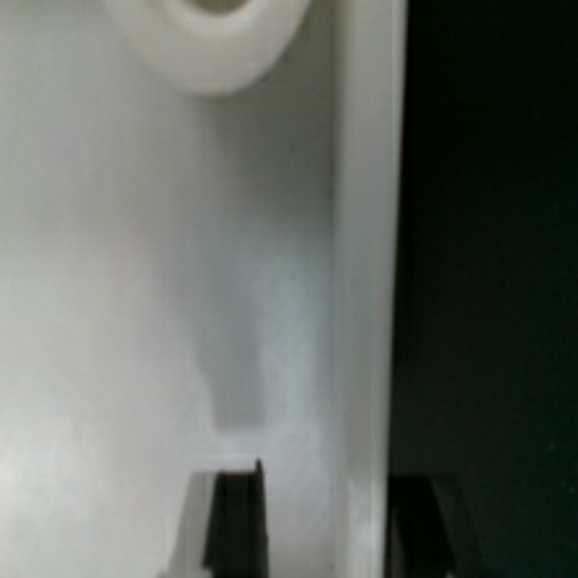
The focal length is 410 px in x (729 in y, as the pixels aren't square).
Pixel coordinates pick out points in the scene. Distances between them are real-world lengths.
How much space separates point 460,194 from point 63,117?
0.370ft

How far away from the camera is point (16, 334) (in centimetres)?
12.4

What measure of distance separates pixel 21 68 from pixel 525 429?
0.528 feet

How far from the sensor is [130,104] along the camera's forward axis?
0.371 ft

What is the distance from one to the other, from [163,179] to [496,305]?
101 mm

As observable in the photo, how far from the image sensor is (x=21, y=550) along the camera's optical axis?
13.5 centimetres

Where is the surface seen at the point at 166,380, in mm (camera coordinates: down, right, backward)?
(17, -39, -127)

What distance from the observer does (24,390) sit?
127 millimetres

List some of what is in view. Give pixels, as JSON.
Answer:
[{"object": "round corner socket", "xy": [220, 39]}]

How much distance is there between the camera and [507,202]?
118 mm

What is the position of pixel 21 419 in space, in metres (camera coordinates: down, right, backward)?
(0.024, -0.085, -0.128)

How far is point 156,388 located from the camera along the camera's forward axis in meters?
0.127

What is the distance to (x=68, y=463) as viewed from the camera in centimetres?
13.1

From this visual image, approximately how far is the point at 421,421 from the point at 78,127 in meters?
0.113

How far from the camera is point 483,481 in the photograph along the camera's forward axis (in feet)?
0.439
